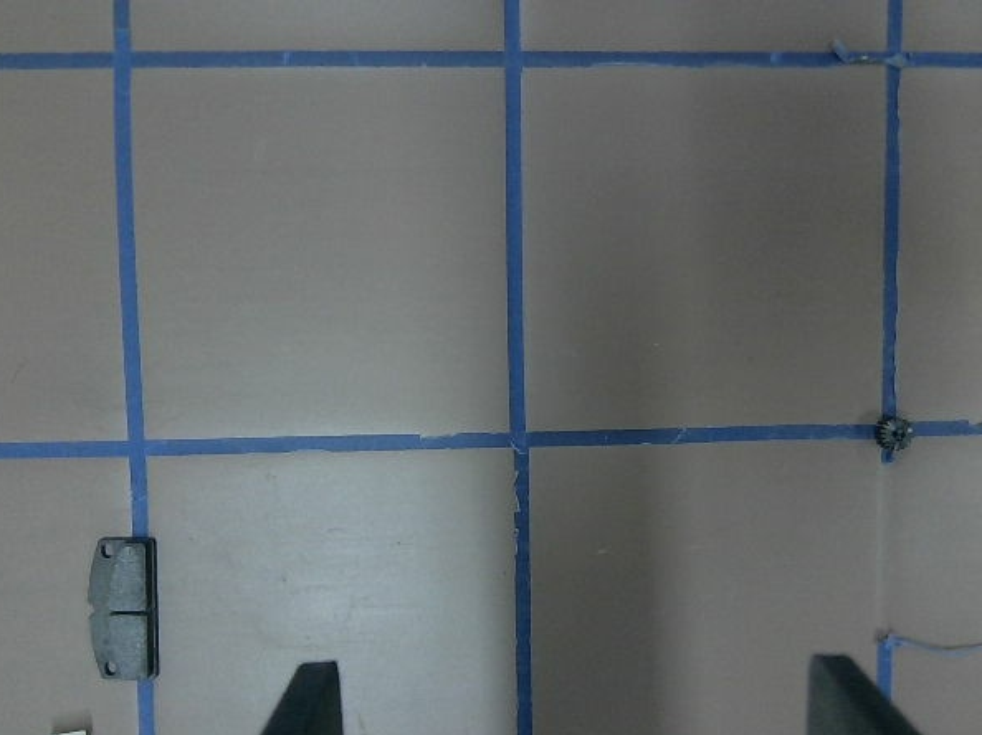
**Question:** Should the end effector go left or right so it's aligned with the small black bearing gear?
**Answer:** Right.

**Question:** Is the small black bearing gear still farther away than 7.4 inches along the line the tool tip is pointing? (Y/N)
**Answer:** Y.

